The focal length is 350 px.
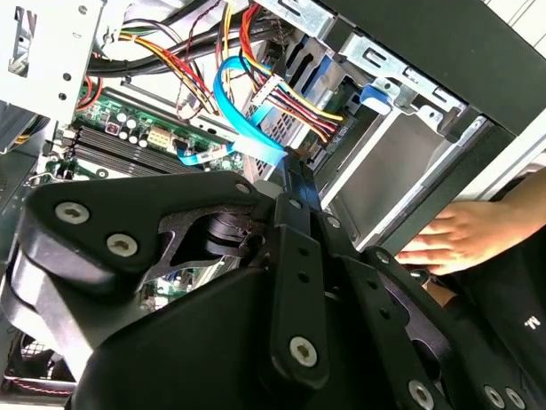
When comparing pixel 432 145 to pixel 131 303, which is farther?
pixel 432 145

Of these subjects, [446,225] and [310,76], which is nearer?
[310,76]

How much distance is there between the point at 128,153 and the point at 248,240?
0.857 ft

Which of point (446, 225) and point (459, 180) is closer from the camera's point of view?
point (459, 180)

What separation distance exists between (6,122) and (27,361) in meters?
0.255

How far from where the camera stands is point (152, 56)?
0.852 feet

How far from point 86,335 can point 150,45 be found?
8.85 inches

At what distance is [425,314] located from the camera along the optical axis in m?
0.105

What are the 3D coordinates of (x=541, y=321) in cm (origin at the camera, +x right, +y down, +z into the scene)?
(39.7, 17.3, 51.9)

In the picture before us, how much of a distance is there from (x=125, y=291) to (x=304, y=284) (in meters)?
0.039

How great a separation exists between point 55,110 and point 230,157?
206mm

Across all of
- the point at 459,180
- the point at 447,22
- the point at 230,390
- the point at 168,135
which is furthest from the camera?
the point at 168,135

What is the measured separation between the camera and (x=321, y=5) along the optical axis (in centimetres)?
14.8

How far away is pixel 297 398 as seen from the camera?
61mm

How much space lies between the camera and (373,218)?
0.281 metres

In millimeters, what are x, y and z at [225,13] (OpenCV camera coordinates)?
(-31, -124, 226)

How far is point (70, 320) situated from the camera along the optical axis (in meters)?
0.064

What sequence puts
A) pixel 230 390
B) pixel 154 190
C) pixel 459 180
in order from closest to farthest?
pixel 230 390
pixel 154 190
pixel 459 180

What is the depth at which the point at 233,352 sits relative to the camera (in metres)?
0.067

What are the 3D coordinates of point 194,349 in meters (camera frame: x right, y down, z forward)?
(-0.014, 0.026, 0.063)

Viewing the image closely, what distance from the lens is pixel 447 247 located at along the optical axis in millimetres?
457

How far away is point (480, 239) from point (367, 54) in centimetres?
38.5

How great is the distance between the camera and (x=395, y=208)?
0.765 ft
